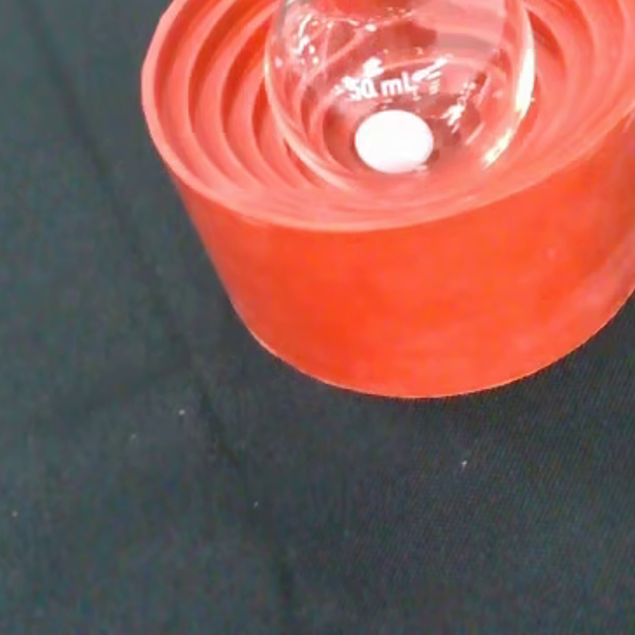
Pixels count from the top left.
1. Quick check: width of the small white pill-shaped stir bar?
roughly 13 mm
